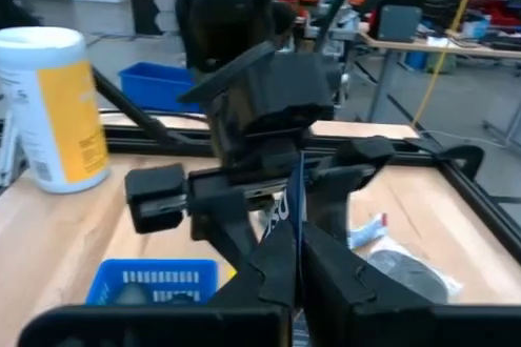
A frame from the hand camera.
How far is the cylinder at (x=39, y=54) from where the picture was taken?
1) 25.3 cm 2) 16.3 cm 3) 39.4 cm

3

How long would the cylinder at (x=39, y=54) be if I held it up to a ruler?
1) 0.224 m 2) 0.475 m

1

